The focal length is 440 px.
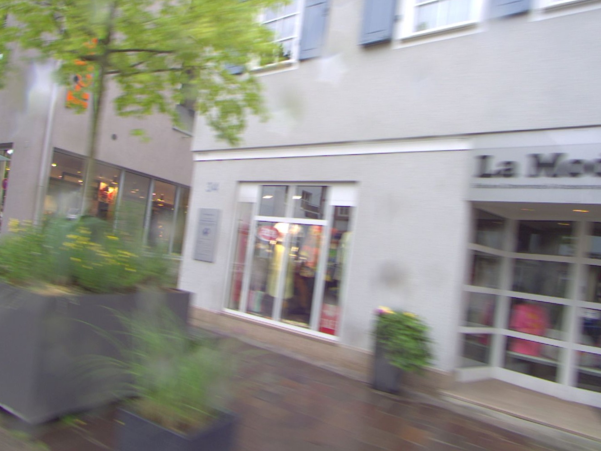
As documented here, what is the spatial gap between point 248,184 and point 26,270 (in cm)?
459

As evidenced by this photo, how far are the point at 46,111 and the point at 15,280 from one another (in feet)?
29.4

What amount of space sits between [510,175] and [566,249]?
908cm

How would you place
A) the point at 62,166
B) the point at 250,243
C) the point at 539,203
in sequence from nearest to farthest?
the point at 539,203, the point at 250,243, the point at 62,166

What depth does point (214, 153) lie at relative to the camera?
315 inches

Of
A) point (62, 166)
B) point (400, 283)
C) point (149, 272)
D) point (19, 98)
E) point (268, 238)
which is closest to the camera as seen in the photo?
point (149, 272)

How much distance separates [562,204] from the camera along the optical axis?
4.82 metres

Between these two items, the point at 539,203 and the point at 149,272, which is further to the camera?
the point at 539,203

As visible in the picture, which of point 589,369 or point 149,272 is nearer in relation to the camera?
point 149,272

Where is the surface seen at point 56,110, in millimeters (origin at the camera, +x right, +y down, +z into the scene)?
(-6066, -2751, 10795)

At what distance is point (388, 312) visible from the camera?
5.19 metres

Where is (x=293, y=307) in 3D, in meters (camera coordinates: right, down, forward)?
(-0.17, 1.82, 10.23)

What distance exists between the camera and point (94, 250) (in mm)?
3245

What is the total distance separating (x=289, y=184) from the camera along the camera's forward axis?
7.01 metres

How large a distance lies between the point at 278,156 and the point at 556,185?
150 inches

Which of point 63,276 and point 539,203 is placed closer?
point 63,276

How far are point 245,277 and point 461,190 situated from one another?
3997mm

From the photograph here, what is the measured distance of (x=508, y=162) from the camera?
202 inches

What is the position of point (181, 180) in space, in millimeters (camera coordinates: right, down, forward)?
(-3898, -1394, 14277)

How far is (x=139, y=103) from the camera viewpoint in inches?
145

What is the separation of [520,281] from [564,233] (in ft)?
5.86

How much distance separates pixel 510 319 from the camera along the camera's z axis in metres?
6.73

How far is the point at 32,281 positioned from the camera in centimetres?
315
